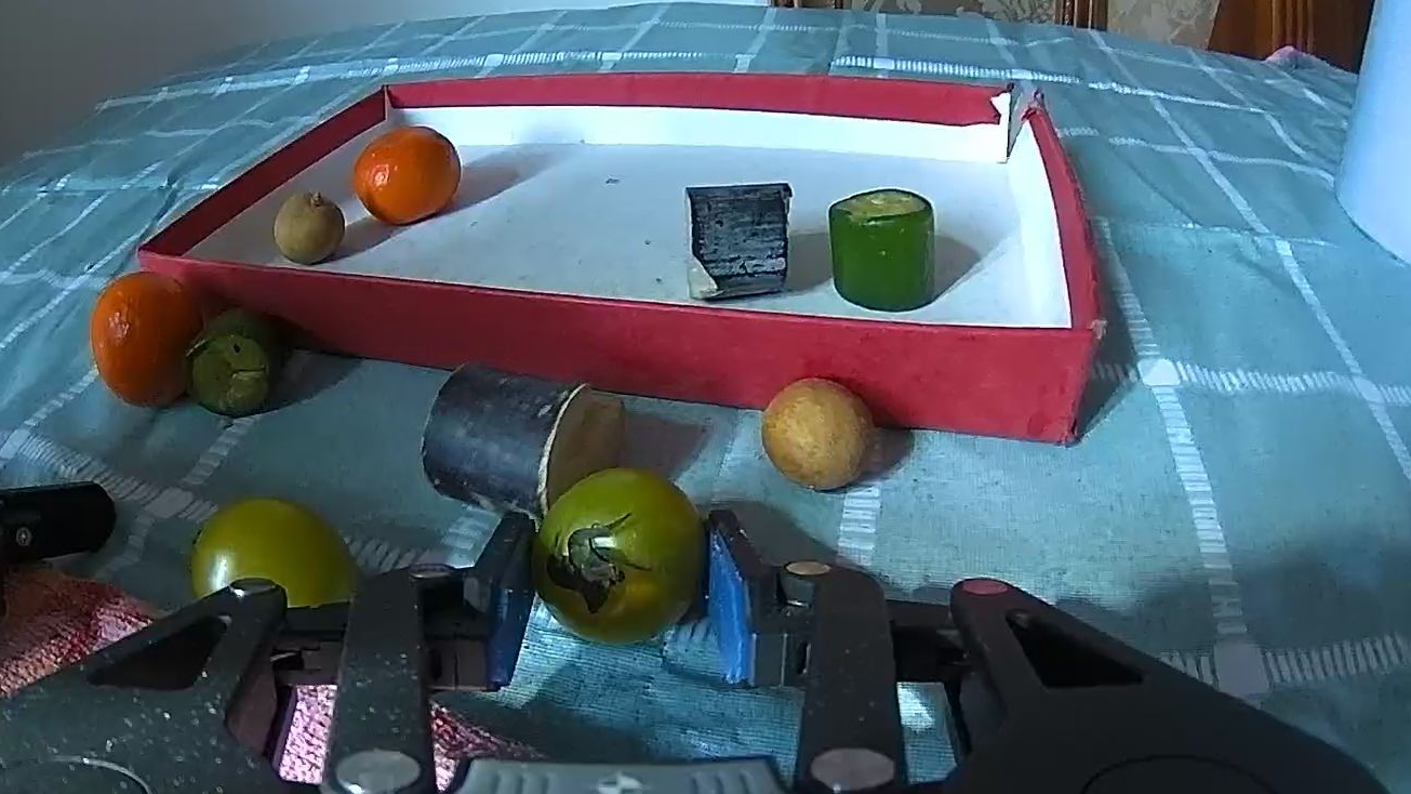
In reality, the small tan fruit at (x=814, y=427) is 2.5 centimeters wide.
The picture puts the small tan fruit at (x=814, y=427) at a depth of 17.5 centimeters.
